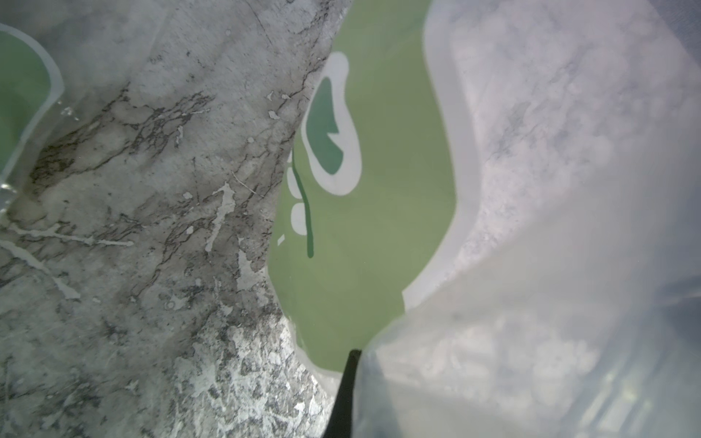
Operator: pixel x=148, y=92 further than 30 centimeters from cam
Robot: no
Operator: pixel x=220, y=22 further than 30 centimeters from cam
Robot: no
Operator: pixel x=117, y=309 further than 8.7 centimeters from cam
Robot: yes
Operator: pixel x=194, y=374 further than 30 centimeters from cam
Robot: no
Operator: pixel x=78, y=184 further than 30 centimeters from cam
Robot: no
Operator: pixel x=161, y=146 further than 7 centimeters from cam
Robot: yes
